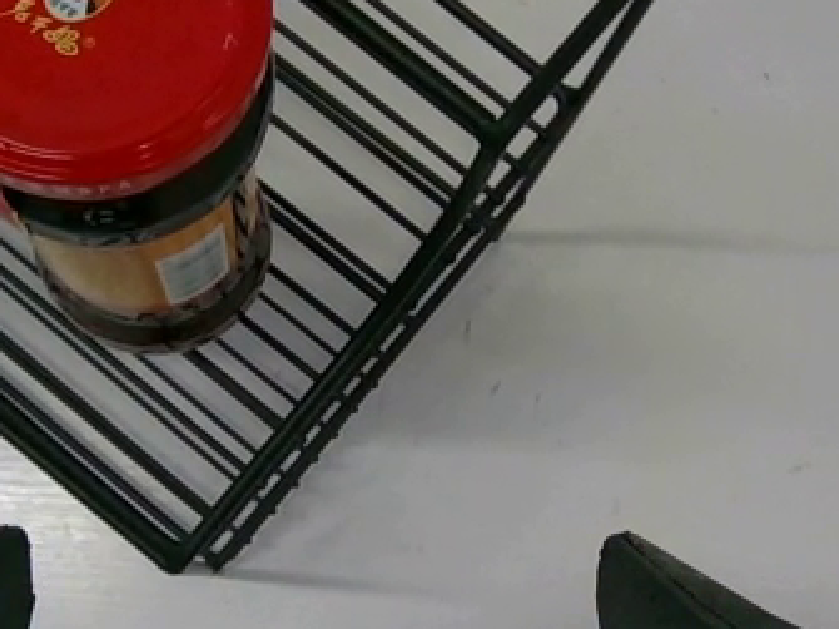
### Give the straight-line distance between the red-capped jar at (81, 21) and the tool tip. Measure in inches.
Approx. 3.8 inches.

